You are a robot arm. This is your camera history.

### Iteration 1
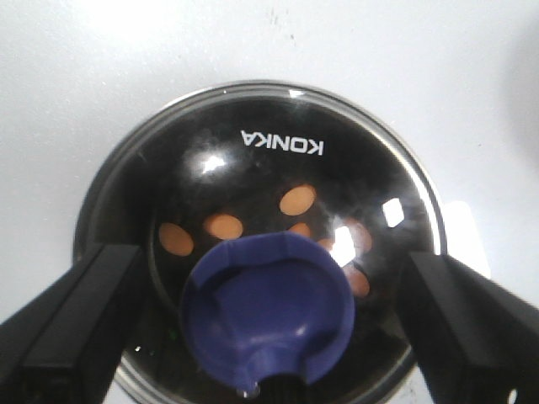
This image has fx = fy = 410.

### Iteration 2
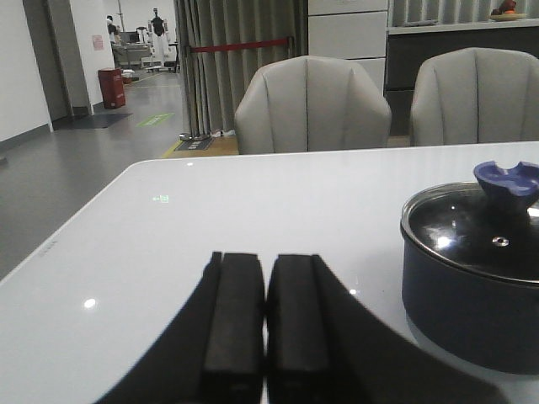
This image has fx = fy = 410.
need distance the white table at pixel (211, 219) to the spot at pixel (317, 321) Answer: About 54.6 centimeters
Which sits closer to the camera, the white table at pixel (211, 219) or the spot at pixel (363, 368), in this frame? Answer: The spot at pixel (363, 368)
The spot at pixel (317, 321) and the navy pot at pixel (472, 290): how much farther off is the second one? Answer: About 21.7 centimeters
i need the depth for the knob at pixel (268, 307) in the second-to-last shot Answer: About 14.7 centimeters
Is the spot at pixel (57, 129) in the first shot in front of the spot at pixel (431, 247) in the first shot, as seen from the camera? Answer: No
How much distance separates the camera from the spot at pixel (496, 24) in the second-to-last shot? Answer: About 28.3 centimeters
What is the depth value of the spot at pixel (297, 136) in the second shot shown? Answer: About 136.1 centimeters
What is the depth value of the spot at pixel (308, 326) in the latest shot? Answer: About 8.3 centimeters
